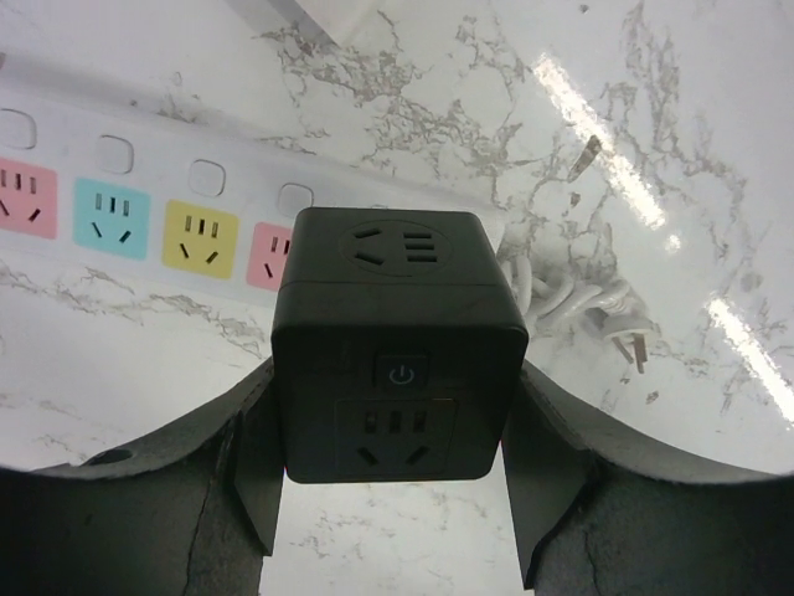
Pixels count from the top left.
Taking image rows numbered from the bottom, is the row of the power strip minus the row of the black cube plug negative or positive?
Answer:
Positive
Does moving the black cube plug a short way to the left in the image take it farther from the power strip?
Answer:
No
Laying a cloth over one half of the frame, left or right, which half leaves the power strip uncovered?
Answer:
Right
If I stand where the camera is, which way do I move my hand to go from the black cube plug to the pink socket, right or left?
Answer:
Left
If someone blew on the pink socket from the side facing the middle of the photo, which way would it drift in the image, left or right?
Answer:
Left
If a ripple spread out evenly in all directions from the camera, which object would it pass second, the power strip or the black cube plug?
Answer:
The power strip
